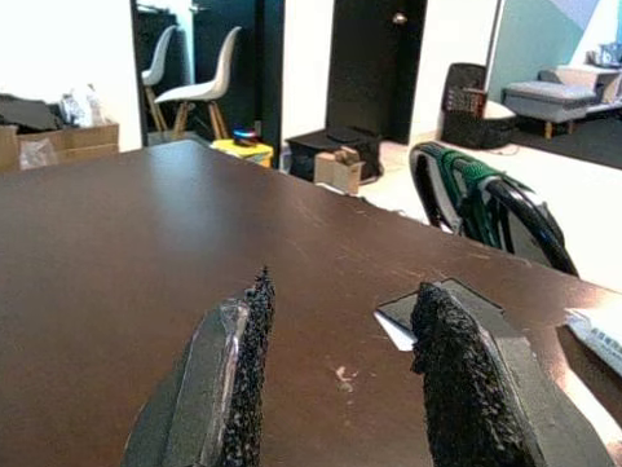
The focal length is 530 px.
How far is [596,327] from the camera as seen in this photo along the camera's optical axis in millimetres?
415

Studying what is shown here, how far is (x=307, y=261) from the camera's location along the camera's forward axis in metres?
0.544

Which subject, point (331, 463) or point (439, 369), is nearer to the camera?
point (439, 369)

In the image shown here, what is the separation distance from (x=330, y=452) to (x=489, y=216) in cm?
55.1

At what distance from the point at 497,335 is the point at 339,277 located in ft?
1.419

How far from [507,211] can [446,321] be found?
0.705 metres

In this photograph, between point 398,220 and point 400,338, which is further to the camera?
point 398,220

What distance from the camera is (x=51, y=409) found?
1.087ft

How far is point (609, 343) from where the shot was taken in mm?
399

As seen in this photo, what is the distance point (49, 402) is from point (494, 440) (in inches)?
13.36

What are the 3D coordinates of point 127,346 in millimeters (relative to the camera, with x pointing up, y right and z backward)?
(-86, -139, -398)

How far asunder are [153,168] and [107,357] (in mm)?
490

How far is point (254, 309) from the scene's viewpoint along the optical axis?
0.091m

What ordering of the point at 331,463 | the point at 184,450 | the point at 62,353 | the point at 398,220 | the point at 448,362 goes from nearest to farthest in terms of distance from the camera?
the point at 184,450
the point at 448,362
the point at 331,463
the point at 62,353
the point at 398,220

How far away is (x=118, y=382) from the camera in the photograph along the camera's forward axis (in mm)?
360

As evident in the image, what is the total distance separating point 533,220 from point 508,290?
0.254 metres

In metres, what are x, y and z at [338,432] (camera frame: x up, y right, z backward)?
(-0.122, 0.017, -0.322)

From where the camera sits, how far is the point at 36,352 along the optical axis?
1.258 ft

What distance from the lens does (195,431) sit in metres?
0.070

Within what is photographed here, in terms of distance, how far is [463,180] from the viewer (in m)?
0.810

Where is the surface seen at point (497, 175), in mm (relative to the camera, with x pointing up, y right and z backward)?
(84, 270, -776)

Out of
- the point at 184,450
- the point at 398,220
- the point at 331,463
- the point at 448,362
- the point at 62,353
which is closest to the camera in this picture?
the point at 184,450

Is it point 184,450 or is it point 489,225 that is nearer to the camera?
point 184,450
